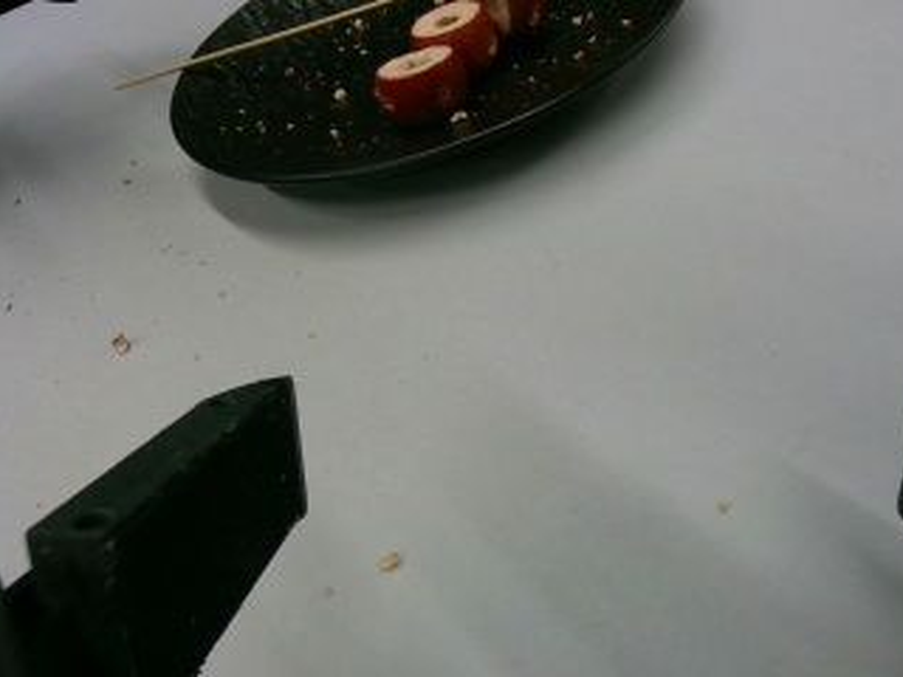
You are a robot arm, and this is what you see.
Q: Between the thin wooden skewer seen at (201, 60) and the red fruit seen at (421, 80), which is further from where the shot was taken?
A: the thin wooden skewer
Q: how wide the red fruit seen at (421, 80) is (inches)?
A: around 1.2 inches
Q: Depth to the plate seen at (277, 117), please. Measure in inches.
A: around 9.0 inches
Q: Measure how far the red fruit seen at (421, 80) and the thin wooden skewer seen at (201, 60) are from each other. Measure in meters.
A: around 0.125 meters
